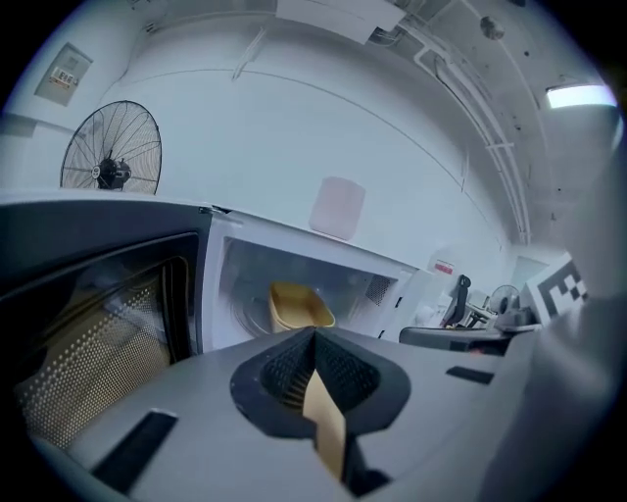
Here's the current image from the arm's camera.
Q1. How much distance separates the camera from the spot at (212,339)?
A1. 19.1 centimetres

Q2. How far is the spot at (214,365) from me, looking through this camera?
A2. 4.9 centimetres

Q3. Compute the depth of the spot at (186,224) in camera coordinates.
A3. 9.9 centimetres

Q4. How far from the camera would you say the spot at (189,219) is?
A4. 10.1 centimetres

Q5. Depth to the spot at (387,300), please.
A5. 27.3 centimetres

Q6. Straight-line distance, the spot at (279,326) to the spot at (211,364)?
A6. 19.7 centimetres

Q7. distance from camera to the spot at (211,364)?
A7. 4.9 centimetres

